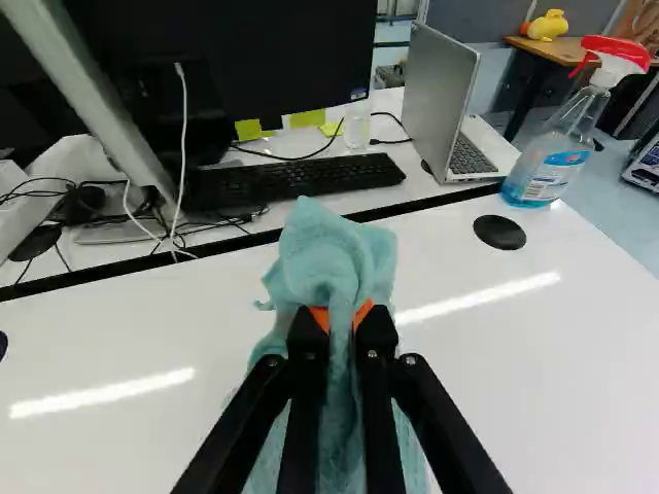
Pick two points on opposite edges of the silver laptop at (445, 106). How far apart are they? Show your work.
Real size ≈ 32.6 cm
Edges: (424, 25), (464, 180)
Size in pixels = √((464 − 424)² + (180 − 25)²) = 160 px
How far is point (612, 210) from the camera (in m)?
1.672
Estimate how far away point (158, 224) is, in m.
0.438
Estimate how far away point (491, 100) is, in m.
2.070
